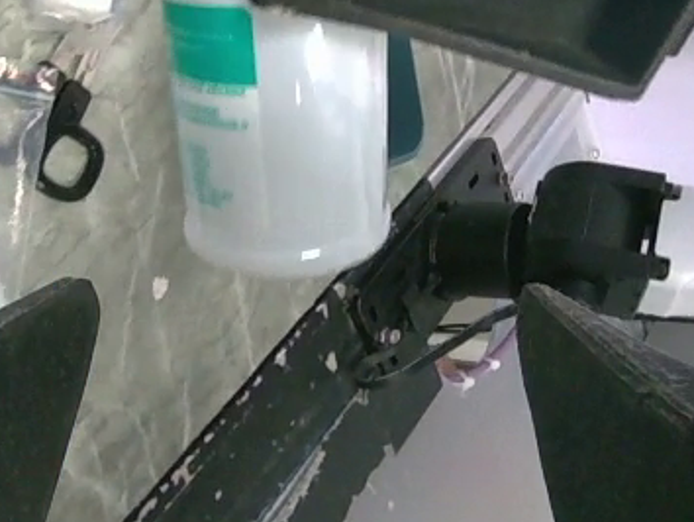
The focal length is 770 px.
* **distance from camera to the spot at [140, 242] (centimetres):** 34.5
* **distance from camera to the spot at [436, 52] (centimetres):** 53.0
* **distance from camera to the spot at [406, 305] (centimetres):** 48.6
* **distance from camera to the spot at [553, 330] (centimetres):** 12.7
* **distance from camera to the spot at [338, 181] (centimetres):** 14.7
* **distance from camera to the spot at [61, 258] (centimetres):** 31.5
